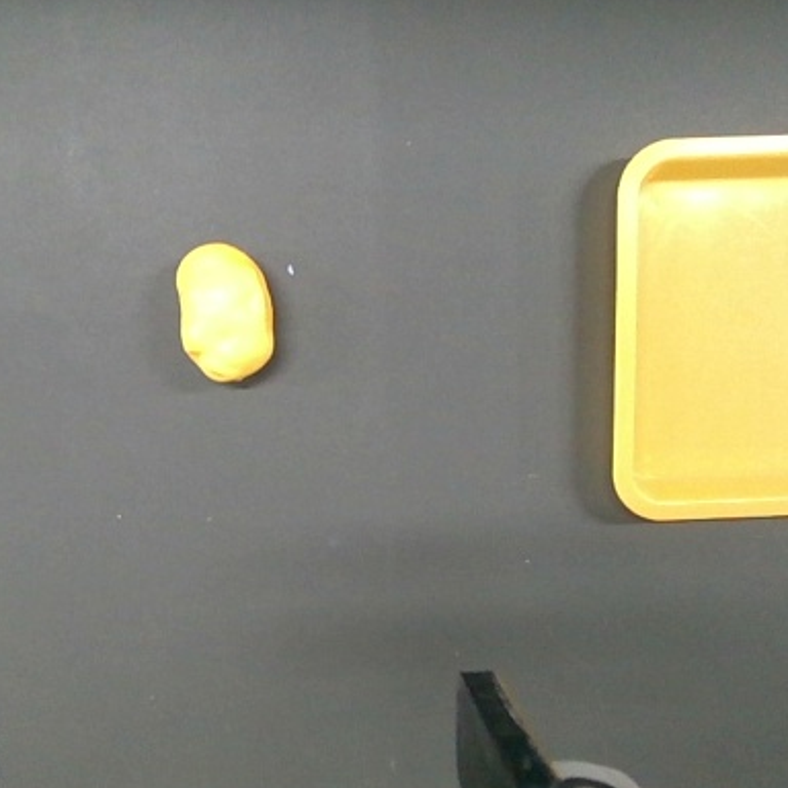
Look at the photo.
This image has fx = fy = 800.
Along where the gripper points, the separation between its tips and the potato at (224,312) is 15 in.
